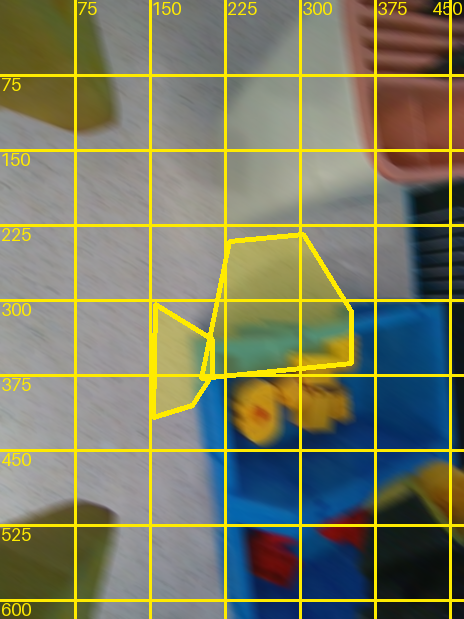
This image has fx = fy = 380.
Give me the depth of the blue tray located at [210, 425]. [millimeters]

341 millimeters.

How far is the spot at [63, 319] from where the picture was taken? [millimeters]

325 millimeters.

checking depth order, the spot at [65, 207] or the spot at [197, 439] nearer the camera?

The spot at [65, 207].

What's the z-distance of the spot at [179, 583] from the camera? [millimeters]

376 millimeters.

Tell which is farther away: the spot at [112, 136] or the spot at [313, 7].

The spot at [112, 136].

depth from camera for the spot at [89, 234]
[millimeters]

333 millimeters.

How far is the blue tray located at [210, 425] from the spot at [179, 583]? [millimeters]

177 millimeters.

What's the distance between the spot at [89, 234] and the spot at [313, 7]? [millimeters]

236 millimeters.

